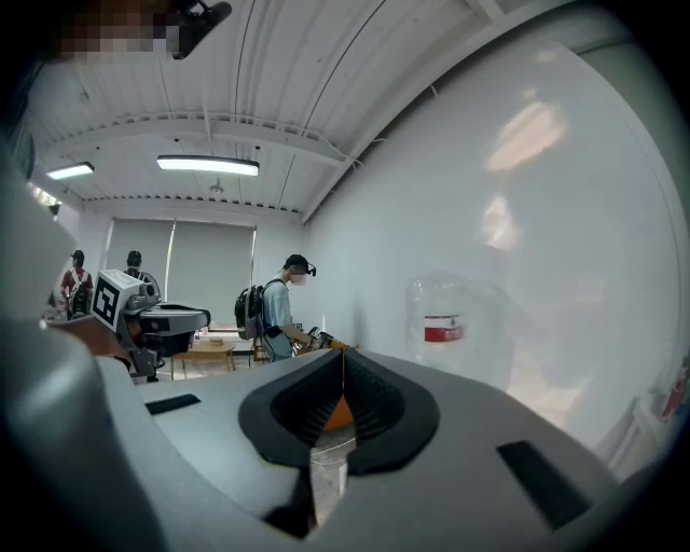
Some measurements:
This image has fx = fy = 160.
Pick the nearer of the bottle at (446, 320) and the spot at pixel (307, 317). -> bottle at (446, 320)
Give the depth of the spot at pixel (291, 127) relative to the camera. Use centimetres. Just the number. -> 126.3
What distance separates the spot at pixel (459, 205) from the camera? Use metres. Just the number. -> 0.741
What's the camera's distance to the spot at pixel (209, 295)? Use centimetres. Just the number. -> 259.8
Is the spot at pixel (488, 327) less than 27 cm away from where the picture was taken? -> No
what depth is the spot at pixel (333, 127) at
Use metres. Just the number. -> 1.302
